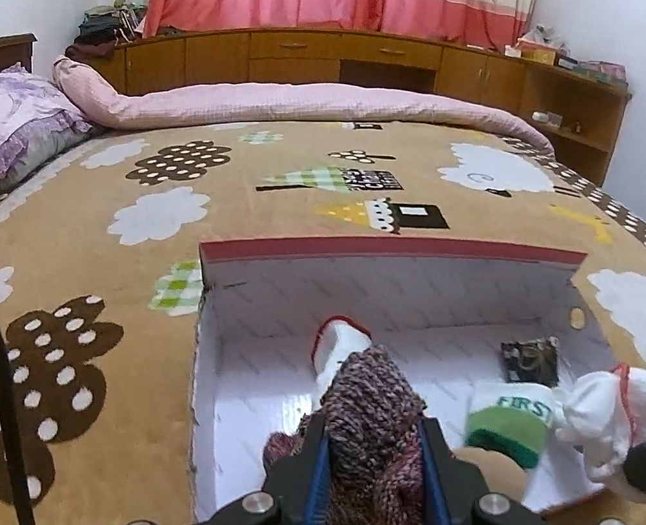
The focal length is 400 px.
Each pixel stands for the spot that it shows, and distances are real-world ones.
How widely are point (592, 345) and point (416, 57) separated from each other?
2327mm

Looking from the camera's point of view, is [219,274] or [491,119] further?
[491,119]

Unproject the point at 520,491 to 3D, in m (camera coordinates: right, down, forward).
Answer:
(0.104, 0.119, 0.164)

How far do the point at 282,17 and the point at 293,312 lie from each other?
2567mm

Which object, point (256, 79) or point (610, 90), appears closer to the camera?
point (610, 90)

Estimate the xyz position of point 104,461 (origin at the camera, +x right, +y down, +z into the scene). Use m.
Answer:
(-0.151, 0.123, 0.209)

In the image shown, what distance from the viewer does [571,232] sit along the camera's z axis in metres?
0.54

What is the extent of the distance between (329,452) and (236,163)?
0.70 m

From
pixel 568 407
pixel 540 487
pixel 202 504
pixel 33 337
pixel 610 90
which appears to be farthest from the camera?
pixel 610 90

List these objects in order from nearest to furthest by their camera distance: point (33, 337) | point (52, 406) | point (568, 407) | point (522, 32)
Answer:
point (568, 407) → point (52, 406) → point (33, 337) → point (522, 32)

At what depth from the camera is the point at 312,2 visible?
87.22 inches

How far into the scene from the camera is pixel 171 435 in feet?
0.75

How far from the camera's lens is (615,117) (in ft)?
5.18

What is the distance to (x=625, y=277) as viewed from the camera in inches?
16.88

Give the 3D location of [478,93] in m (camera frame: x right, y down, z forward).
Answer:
(0.906, -1.075, 2.139)

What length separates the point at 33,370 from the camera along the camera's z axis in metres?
0.28

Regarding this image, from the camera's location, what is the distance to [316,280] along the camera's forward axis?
0.26 m

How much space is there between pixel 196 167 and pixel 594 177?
2049 millimetres

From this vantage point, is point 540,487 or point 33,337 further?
point 33,337

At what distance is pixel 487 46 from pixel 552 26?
50.8cm

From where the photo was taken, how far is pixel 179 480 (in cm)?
20.2

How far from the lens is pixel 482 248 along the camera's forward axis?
0.815 feet

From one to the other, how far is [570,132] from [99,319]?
2.31 metres
